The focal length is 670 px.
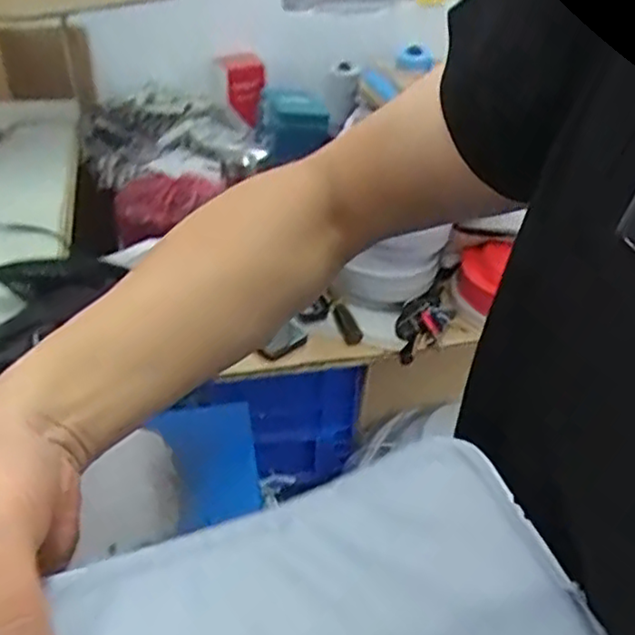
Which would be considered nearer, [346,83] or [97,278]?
[97,278]

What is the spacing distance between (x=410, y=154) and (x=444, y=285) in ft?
2.376

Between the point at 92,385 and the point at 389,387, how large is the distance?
2.968 ft

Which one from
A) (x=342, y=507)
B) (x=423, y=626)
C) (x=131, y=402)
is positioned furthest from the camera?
(x=131, y=402)

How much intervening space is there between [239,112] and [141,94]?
0.805 feet

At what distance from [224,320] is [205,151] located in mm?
1119

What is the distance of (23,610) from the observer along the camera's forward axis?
0.228 m

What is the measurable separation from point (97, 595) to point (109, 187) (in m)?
1.167

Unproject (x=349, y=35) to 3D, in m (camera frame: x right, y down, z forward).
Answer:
(0.069, -0.606, 1.437)

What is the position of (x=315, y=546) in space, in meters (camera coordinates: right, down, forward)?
(-0.001, 0.095, 0.278)

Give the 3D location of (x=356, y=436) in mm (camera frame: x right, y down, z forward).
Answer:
(66, 205, 1148)

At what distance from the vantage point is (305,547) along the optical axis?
10.97 inches

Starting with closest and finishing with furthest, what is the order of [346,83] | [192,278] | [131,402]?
1. [131,402]
2. [192,278]
3. [346,83]

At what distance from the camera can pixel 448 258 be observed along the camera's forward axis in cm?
110.1

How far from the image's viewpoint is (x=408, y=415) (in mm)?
1169

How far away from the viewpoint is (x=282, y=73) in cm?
132.8

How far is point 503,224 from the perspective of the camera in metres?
0.407

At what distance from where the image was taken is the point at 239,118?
1326 mm

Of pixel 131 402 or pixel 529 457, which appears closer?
pixel 529 457

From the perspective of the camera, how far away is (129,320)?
336mm

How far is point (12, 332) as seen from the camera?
480mm

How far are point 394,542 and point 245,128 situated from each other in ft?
3.818

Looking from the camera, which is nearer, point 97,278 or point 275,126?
point 97,278
